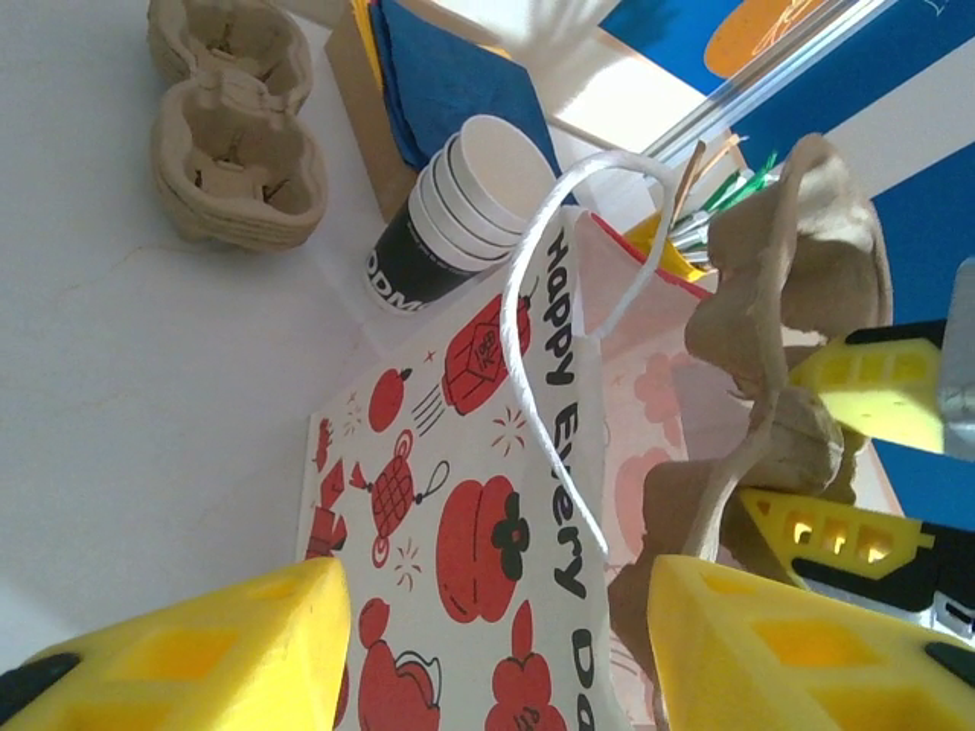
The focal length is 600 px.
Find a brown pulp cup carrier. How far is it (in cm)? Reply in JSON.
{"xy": [238, 168], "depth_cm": 42.3}
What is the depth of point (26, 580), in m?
0.28
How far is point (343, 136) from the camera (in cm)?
54.9
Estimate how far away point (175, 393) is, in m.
0.36
